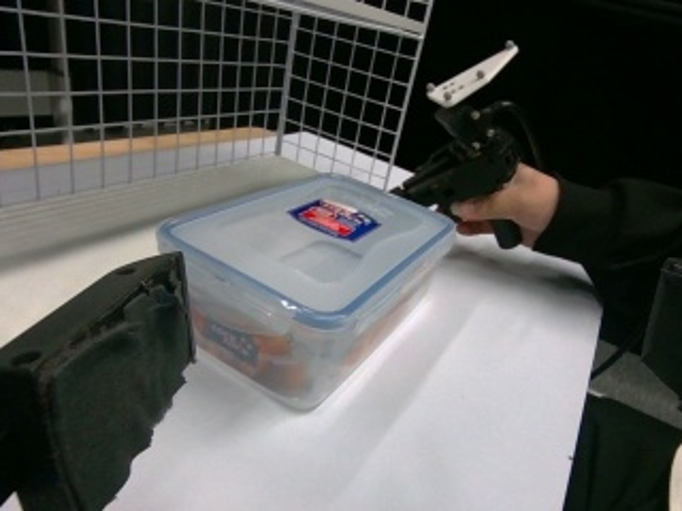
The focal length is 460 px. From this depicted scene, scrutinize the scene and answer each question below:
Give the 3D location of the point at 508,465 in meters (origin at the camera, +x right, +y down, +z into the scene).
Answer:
(0.090, 0.113, 0.242)

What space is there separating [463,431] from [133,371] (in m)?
0.23

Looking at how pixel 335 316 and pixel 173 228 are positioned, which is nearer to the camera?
pixel 335 316

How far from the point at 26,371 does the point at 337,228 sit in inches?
9.48

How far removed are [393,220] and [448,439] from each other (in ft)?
0.48

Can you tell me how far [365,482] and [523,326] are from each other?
8.28 inches

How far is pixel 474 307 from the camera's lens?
0.38m

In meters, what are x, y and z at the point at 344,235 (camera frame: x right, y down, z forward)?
(0.003, -0.013, 0.287)

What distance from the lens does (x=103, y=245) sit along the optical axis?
328 mm

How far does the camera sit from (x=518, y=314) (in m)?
0.39

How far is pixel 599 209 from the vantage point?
0.39 meters

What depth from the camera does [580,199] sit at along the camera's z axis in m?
0.40

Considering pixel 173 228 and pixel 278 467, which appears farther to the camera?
pixel 173 228

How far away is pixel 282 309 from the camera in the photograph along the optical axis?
0.21 meters

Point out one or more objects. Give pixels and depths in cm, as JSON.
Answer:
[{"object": "container", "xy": [310, 279], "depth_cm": 23.9}]

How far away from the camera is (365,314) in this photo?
228 mm

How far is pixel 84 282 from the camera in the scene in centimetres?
28.9

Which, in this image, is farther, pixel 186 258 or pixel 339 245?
pixel 339 245
